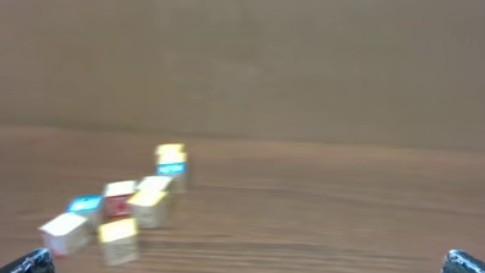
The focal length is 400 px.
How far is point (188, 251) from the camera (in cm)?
40.7
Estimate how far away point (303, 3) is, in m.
0.568
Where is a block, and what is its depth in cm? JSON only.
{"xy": [66, 233], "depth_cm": 39.9}
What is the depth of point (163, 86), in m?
0.676
